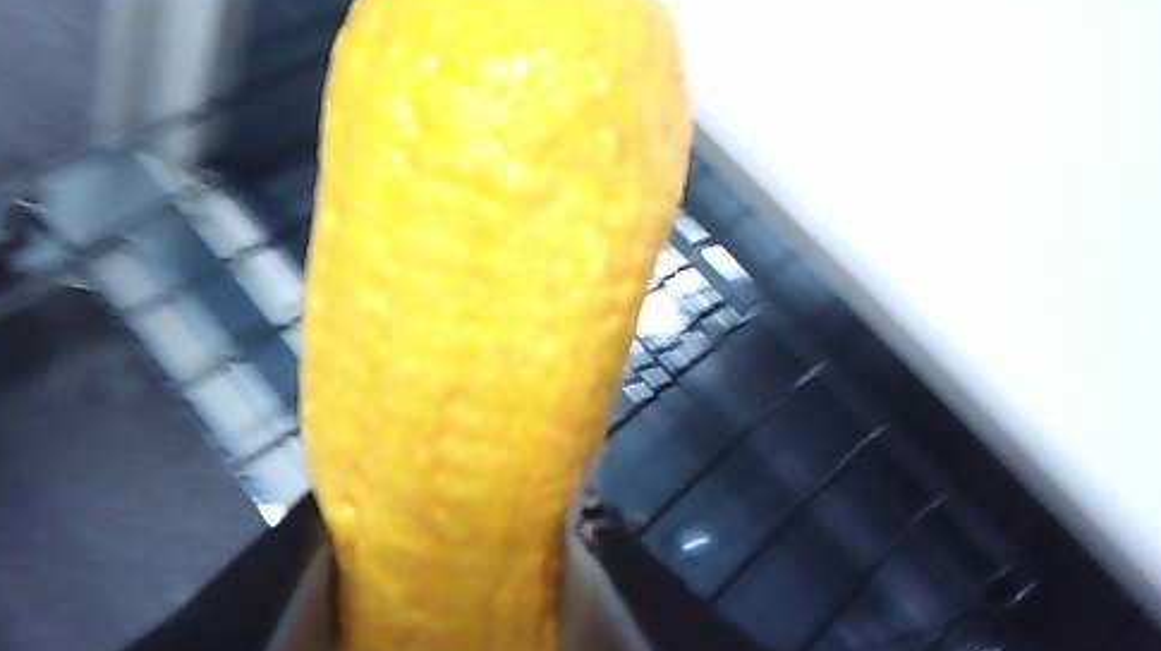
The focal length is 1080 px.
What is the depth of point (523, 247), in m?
0.10
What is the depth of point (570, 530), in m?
0.11
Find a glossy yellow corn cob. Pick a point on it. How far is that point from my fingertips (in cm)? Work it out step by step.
Where the fingertips would meet: at (448, 520), depth ≈ 13.4 cm
Glossy yellow corn cob: at (508, 125), depth ≈ 9.5 cm
Forward = object depth - fingertip depth = 9.5 - 13.4 = -3.9 cm
Right of the fingertips ≈ 0.5 cm
Down from the fingertips ≈ -4.2 cm
Distance = √(forward² + right² + down²) = √((-3.9)² + 0.5² + (-4.2)²) = 5.8 cm
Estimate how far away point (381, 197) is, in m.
0.10
